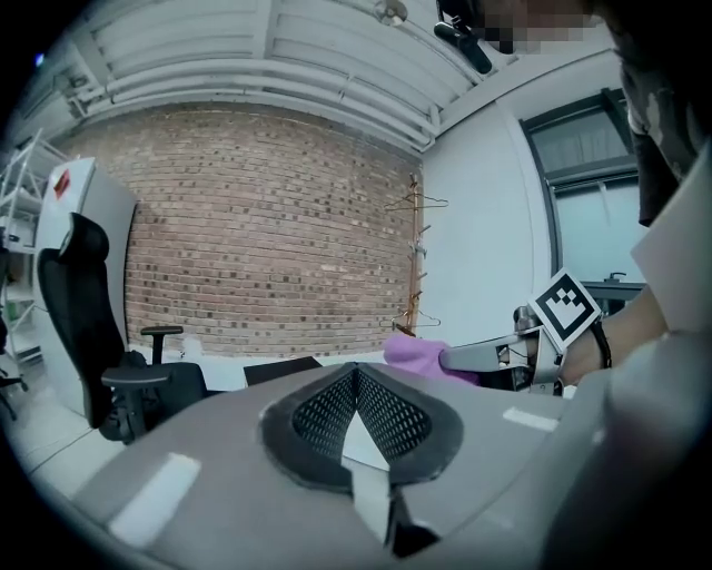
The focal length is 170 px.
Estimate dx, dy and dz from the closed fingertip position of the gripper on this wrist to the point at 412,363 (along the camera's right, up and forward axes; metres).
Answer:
(0.067, -0.055, 0.096)

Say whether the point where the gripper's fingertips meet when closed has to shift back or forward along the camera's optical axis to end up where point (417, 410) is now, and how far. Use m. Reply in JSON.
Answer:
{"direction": "back", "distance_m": 0.050}

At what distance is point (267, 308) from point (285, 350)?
0.342 meters

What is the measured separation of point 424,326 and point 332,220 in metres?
1.347

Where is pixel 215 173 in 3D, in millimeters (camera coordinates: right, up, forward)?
(-1034, 803, 884)

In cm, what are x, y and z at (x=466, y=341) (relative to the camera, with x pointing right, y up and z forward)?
(91.3, -48.8, 120.3)

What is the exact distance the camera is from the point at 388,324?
1.540 metres

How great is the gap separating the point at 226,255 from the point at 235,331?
0.532 m

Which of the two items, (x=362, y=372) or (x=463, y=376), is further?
(x=463, y=376)

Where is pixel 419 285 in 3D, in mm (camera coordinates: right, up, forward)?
(670, -34, 1701)

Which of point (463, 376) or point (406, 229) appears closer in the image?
point (463, 376)

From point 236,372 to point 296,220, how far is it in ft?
3.989

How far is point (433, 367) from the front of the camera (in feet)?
0.626

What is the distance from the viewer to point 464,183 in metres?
1.246

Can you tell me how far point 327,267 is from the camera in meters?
1.283

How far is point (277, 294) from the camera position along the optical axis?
3.723 ft

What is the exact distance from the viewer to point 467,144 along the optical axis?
115.0cm

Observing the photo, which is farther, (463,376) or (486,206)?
(486,206)

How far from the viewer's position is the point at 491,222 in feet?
3.478

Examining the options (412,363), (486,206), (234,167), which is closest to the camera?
(412,363)

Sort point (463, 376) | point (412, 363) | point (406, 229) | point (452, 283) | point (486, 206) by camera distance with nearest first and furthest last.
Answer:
point (463, 376) → point (412, 363) → point (486, 206) → point (452, 283) → point (406, 229)

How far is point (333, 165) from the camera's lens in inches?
49.66

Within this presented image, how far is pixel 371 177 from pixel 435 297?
4.262ft

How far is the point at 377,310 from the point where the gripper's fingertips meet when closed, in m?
1.401

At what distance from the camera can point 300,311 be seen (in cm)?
120.7

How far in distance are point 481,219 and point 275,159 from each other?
5.601 ft

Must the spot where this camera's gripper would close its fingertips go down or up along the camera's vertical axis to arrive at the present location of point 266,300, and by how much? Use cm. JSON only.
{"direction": "down", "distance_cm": 7.2}
